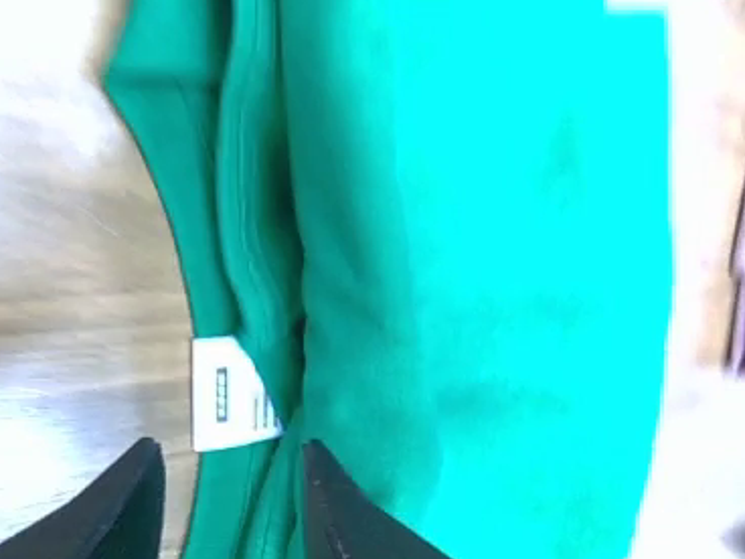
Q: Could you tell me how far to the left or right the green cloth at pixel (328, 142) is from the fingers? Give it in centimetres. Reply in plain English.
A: The horizontal offset in the image from the tool tip to the green cloth at pixel (328, 142) is 2.1cm to the right.
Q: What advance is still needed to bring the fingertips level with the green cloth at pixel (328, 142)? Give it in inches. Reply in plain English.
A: Measured along the approach axis, the fingertips are short of the green cloth at pixel (328, 142) by 2.7in.
